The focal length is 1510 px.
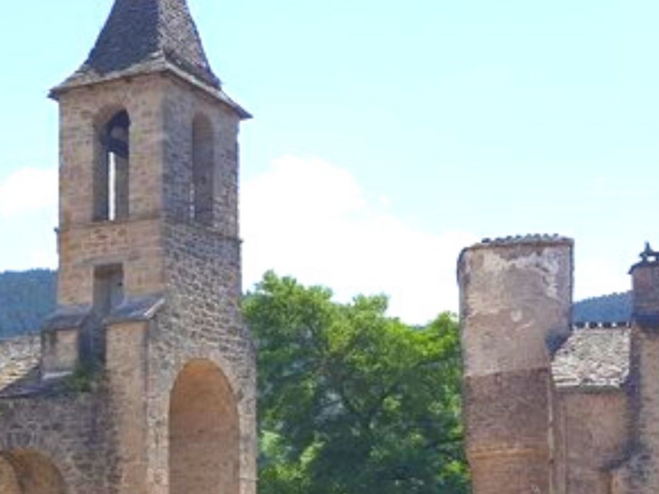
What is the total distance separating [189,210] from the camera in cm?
2734

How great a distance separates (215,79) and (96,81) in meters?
2.57

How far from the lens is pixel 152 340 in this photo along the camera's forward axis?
25.5m

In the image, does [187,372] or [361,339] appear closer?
[187,372]

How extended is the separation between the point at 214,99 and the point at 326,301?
35.4 ft

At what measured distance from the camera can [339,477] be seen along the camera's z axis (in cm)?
3638

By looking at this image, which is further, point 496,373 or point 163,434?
point 496,373

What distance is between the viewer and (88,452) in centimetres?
2551

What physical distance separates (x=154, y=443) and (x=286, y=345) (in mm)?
12981

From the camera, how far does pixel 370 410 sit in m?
37.9

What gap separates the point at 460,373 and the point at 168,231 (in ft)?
44.6

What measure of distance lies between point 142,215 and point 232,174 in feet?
8.81

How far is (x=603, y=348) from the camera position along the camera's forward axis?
1251 inches

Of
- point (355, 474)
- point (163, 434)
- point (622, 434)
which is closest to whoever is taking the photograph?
point (163, 434)

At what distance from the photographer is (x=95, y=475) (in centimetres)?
2542

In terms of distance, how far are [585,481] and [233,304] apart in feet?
26.0

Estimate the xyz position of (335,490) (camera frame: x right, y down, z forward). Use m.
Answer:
(0.14, 5.86, 36.16)

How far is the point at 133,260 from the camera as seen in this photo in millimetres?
26534

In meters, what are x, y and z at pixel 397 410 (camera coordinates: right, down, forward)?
(1.70, 4.09, 37.76)

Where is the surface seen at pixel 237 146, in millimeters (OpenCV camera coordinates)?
(-1754, -1907, 28958)

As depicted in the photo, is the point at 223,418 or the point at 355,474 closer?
the point at 223,418

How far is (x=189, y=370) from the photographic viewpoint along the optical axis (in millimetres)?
27807

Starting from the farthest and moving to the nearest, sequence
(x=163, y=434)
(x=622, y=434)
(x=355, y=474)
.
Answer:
(x=355, y=474), (x=622, y=434), (x=163, y=434)
